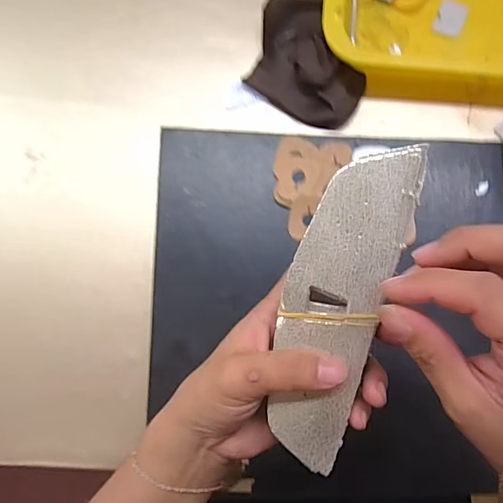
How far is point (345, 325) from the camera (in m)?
0.234
